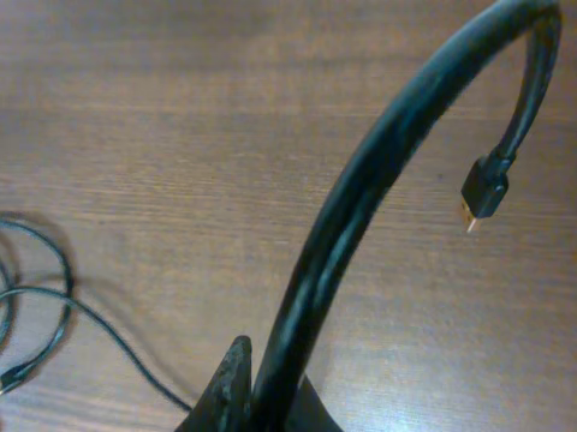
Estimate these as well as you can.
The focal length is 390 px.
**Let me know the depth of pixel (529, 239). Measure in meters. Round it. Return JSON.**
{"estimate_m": 0.30}

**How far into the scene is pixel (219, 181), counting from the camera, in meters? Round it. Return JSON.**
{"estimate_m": 0.32}

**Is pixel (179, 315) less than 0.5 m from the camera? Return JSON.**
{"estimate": true}

